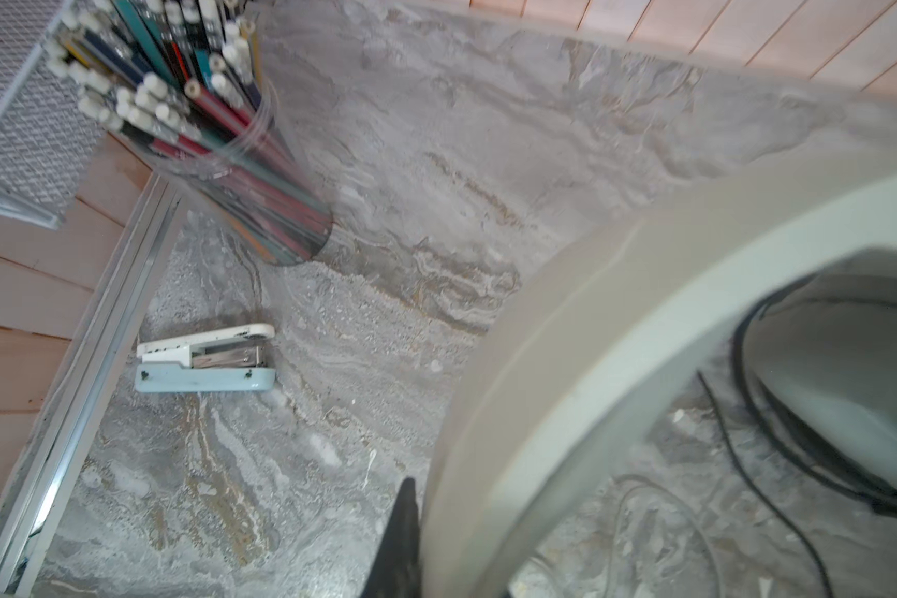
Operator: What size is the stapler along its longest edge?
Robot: Estimated 3.7 inches.
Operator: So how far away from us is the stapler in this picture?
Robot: Roughly 11.1 inches.
